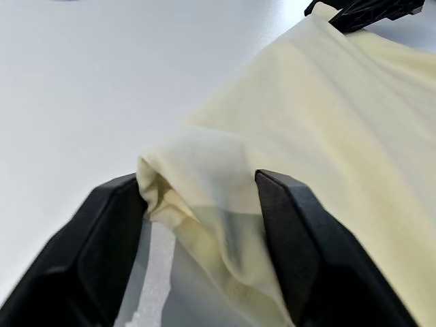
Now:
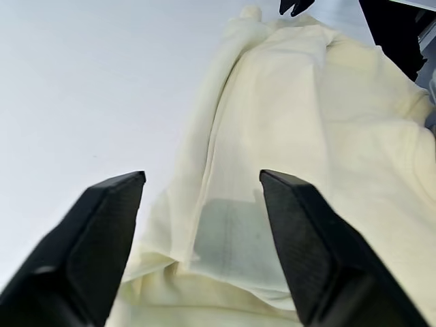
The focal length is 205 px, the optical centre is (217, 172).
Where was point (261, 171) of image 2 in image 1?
on the gripper
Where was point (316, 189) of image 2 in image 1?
on the gripper
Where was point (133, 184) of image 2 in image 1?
on the gripper
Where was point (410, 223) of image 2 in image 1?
out of view
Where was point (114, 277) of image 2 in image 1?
on the gripper
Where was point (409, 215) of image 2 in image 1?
out of view
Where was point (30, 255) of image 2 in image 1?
on the gripper
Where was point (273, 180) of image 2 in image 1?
on the gripper
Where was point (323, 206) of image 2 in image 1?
on the gripper
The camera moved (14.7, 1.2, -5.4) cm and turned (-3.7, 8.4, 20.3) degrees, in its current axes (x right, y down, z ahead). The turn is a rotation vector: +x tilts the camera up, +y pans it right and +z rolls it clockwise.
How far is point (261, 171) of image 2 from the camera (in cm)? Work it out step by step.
Same point in image 1: it moves with the camera, so can't triangulate
Estimated depth ≈ 9.7 cm
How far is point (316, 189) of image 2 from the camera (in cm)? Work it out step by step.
Same point in image 1: it moves with the camera, so can't triangulate
Estimated depth ≈ 7.0 cm
